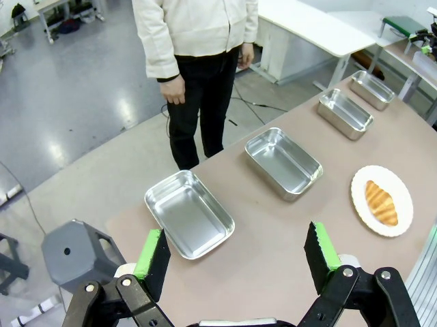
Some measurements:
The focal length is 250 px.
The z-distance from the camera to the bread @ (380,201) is 54 cm.
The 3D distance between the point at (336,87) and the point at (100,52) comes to 287 cm.
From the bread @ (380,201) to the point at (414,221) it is 17 cm.
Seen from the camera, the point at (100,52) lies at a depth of 265 cm.
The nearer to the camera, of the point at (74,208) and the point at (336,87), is the point at (336,87).
